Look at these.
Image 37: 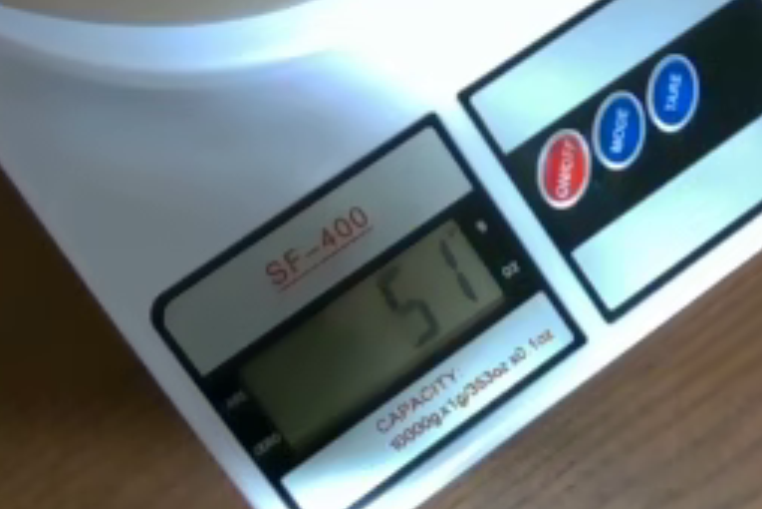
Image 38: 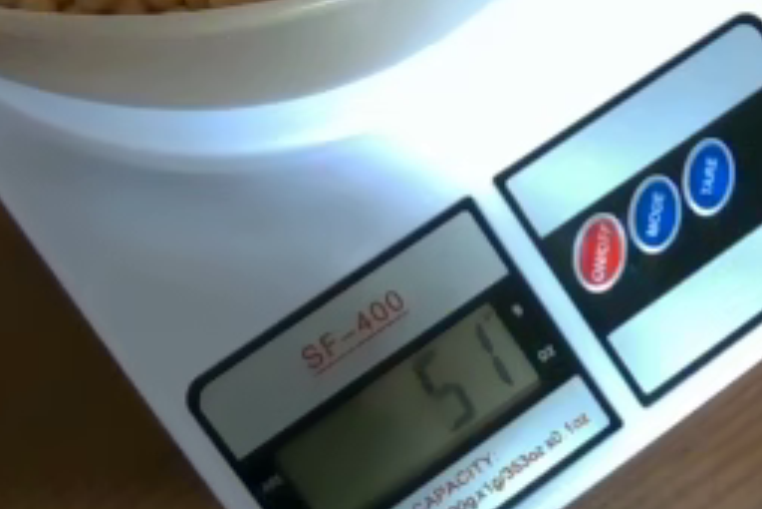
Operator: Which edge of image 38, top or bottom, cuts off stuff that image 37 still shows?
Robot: Bottom
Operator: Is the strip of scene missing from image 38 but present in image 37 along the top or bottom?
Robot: Bottom
